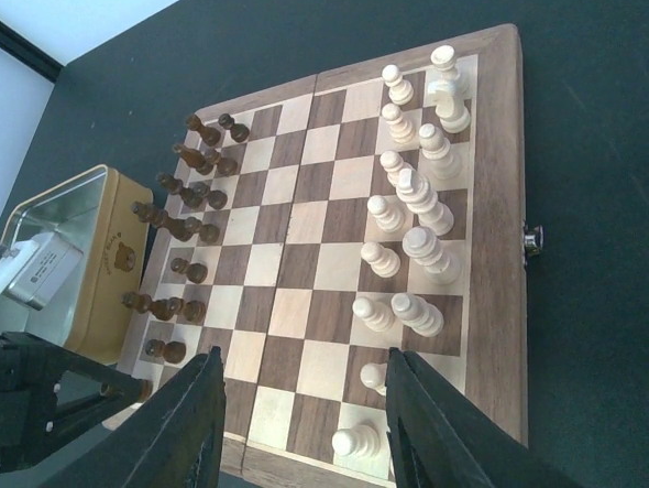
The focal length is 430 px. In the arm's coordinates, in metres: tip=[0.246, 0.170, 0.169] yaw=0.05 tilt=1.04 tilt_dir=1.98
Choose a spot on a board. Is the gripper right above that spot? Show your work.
Board: pixel (288, 272)
Where the gripper would land: (467, 418)
Gap right in the picture ~ -0.092 m
Gap up in the picture ~ 0.090 m
Picture right, in the arm's axes = (cos(yaw), sin(yaw)) = (cos(0.05), sin(0.05)) = (0.999, 0.050)
Picture up, in the arm's axes = (-sin(yaw), cos(yaw)) = (-0.050, 0.999)
Move = gap right * picture right + gap up * picture up = -0.092 * (0.999, 0.050) + 0.090 * (-0.050, 0.999) = (-0.096, 0.085) m
Goal = tip + move = (0.246, 0.170) + (-0.096, 0.085) = (0.150, 0.255) m
Distance to move = sqrt((-0.096)**2 + 0.085**2) = 0.128 m
Lined up (within 0.02 m)? 0.128 >= 0.02, so no
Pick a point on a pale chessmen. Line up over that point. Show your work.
Pale chessmen: pixel (442, 267)
Where the gripper would land: (467, 418)
Gap right in the picture ~ 0.009 m (measured parallel to the ground, though from here the point appears left of the landing spot)
Gap up in the picture ~ 0.067 m
Picture right, in the arm's axes = (cos(yaw), sin(yaw)) = (cos(0.05), sin(0.05)) = (0.999, 0.050)
Picture up, in the arm's axes = (-sin(yaw), cos(yaw)) = (-0.050, 0.999)
Move = gap right * picture right + gap up * picture up = 0.009 * (0.999, 0.050) + 0.067 * (-0.050, 0.999) = (0.006, 0.067) m
Goal = tip + move = (0.246, 0.170) + (0.006, 0.067) = (0.252, 0.237) m
Distance to move = sqrt(0.006**2 + 0.067**2) = 0.067 m
Lined up before moving (within 0.02 m)? 0.067 >= 0.02, so no
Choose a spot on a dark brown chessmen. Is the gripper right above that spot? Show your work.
Dark brown chessmen: pixel (239, 132)
Where the gripper would land: (467, 418)
Gap right in the picture ~ -0.135 m
Gap up in the picture ~ 0.219 m
Picture right, in the arm's axes = (cos(yaw), sin(yaw)) = (cos(0.05), sin(0.05)) = (0.999, 0.050)
Picture up, in the arm's axes = (-sin(yaw), cos(yaw)) = (-0.050, 0.999)
Move = gap right * picture right + gap up * picture up = -0.135 * (0.999, 0.050) + 0.219 * (-0.050, 0.999) = (-0.146, 0.212) m
Goal = tip + move = (0.246, 0.170) + (-0.146, 0.212) = (0.100, 0.382) m
Distance to move = sqrt((-0.146)**2 + 0.212**2) = 0.257 m
Lined up (within 0.02 m)? 0.257 >= 0.02, so no
